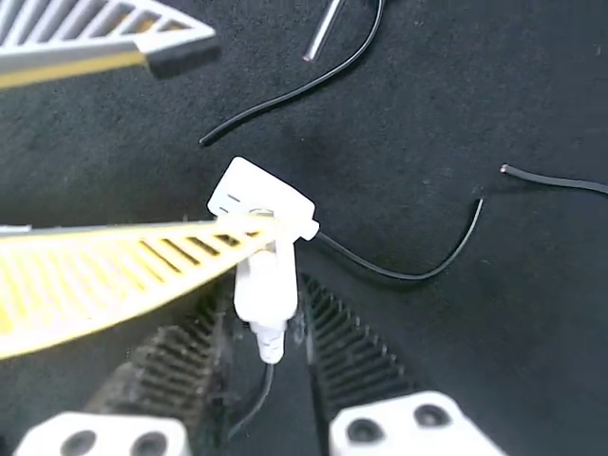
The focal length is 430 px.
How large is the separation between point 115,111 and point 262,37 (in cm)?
8.7

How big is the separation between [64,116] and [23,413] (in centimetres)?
16.4

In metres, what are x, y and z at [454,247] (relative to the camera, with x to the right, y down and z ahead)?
(0.092, 0.015, 0.255)

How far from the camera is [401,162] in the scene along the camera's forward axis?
0.246 metres

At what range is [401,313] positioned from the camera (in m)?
0.256

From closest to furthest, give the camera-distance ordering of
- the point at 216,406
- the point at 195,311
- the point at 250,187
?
the point at 216,406, the point at 195,311, the point at 250,187

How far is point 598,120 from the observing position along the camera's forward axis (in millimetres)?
256

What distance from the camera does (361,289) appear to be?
252 millimetres

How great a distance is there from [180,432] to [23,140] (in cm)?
21.1

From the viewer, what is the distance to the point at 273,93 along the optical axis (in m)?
0.234

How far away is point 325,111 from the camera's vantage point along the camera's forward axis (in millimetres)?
238

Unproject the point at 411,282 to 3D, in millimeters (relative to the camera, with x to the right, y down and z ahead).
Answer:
(67, 36, 254)

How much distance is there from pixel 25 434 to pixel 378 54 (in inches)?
11.32

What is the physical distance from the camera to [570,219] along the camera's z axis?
260mm

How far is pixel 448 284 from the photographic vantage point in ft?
0.842

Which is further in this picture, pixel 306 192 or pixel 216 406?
pixel 306 192

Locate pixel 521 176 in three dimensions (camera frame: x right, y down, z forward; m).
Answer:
(0.130, -0.027, 0.253)

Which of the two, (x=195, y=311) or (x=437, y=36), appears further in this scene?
(x=437, y=36)

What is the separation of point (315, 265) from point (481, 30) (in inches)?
6.35

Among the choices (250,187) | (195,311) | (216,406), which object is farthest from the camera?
(250,187)

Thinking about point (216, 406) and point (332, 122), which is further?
point (332, 122)

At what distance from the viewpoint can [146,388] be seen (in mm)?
82

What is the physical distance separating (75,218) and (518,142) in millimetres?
251
